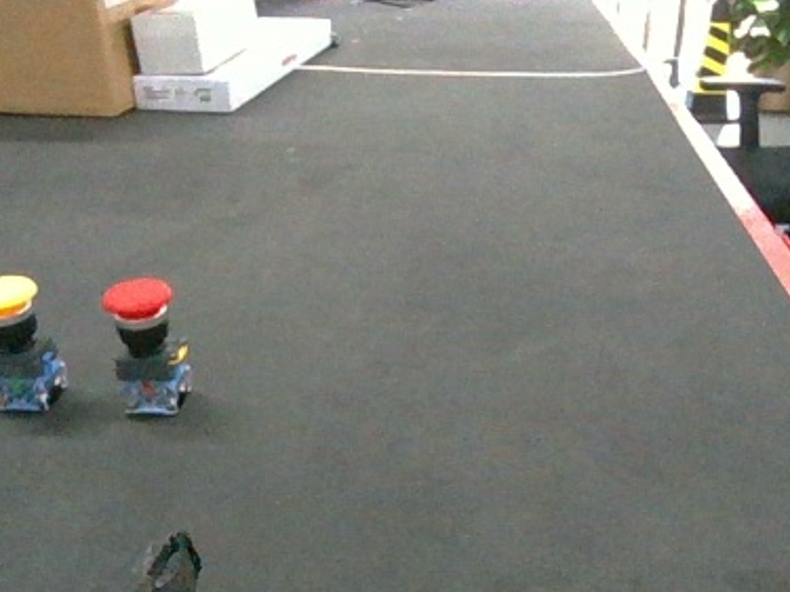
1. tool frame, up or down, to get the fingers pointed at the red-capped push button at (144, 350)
Move down.
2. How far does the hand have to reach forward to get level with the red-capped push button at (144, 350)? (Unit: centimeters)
Around 35.5 centimeters forward.
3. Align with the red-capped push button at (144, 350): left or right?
Should be left.
